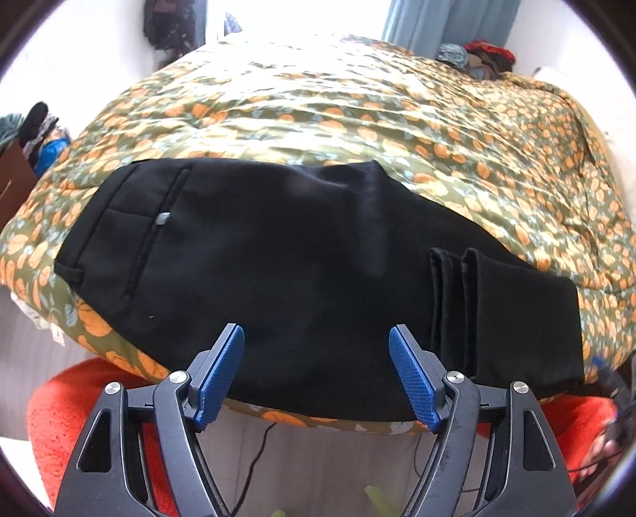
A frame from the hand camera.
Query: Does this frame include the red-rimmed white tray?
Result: No.
Query: Tell me the distance between the camera and the green bedspread at x=357, y=99. Roughly is fine.
Result: The range from the camera to the green bedspread at x=357, y=99 is 42 cm.
Query: camera distance: the surface at x=481, y=157 less than the surface at x=193, y=142?
Result: No.
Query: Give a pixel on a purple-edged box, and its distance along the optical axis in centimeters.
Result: The camera can't see the purple-edged box from here.
